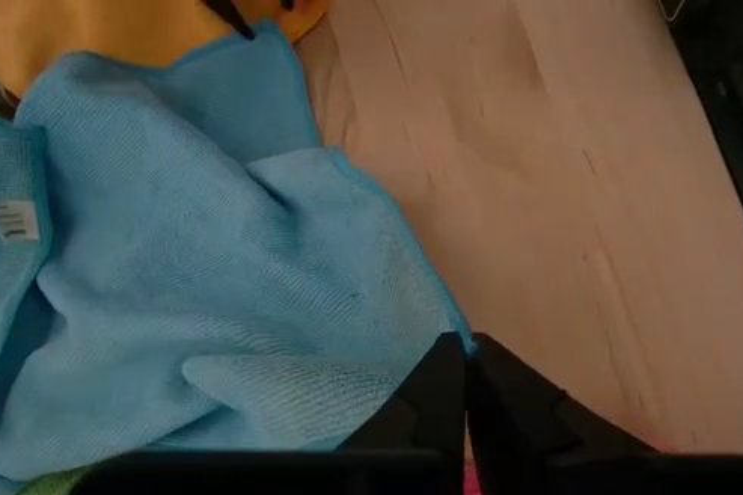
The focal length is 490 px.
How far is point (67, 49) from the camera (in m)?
0.27
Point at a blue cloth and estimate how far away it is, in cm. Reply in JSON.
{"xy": [168, 359], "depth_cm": 21.4}
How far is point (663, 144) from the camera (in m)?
0.22
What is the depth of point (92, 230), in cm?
25.8
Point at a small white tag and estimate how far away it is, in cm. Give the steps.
Pixel: (12, 216)
Edge pixels: (13, 201), (13, 240)
Size in pixels = 240 - 201 = 39 px
Physical size ≈ 2.1 cm
Distance from the camera = focal length × physical size / size in pixels = 490 × 2.1 / 39 = 26.4 cm
